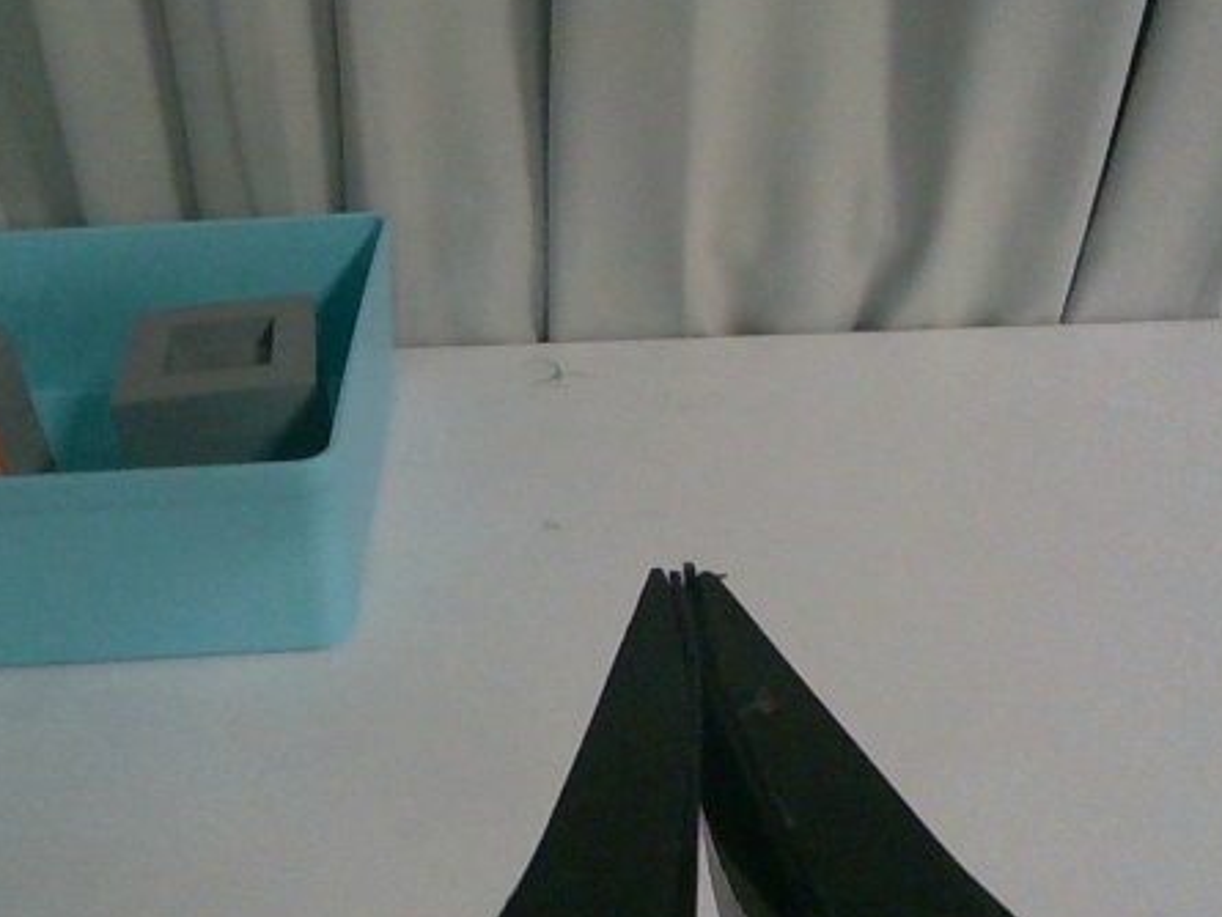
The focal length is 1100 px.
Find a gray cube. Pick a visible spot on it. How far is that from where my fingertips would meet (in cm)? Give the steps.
Where the fingertips would meet: at (637, 593), depth ≈ 10.0 cm
Gray cube: at (215, 388), depth ≈ 48.6 cm
Forward = object depth − fingertip depth = 48.6 − 10.0 = 38.6 cm
Right of the fingertips ≈ -15.7 cm
Down from the fingertips ≈ -0.4 cm
Distance = √(forward² + right² + down²) = √(38.6² + (-15.7)² + (-0.4)²) = 41.7 cm
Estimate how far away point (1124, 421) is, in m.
0.591
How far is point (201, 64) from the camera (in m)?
0.574
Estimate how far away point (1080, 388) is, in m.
0.622
